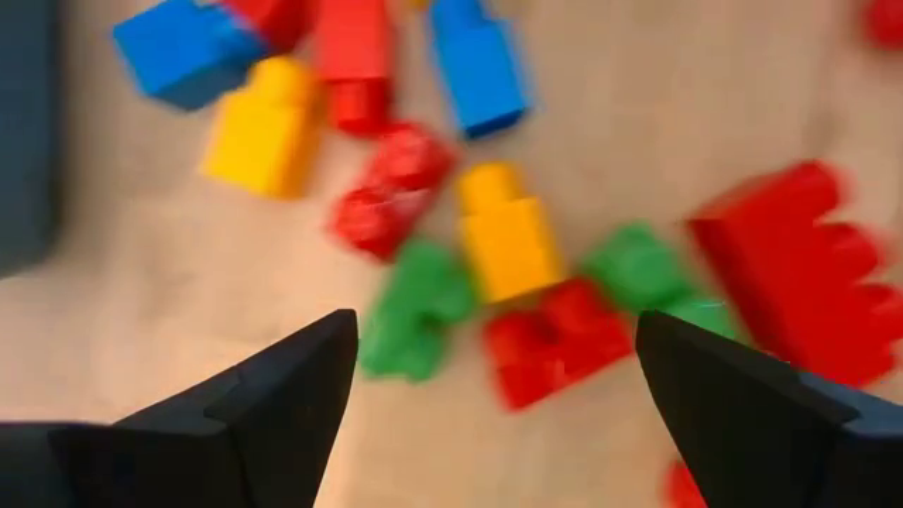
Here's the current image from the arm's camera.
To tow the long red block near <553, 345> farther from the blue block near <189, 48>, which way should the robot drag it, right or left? right
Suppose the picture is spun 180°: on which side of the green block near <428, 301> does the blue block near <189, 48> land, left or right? right
